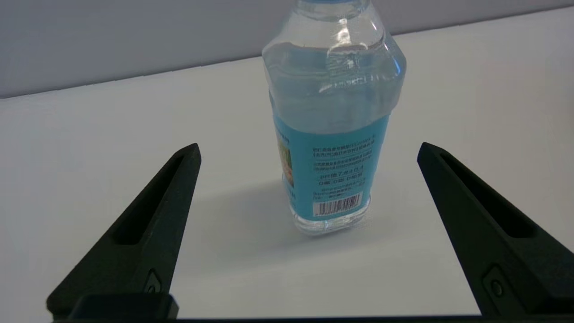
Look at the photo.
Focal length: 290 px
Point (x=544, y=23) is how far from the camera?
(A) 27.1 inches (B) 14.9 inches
B
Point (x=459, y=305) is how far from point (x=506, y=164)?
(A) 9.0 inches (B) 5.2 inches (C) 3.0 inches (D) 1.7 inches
B
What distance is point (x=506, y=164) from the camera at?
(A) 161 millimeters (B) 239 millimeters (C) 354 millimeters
B
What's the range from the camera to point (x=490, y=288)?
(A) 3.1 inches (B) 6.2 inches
A
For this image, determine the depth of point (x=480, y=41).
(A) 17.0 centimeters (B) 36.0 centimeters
B
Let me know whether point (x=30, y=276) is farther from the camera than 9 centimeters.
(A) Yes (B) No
A
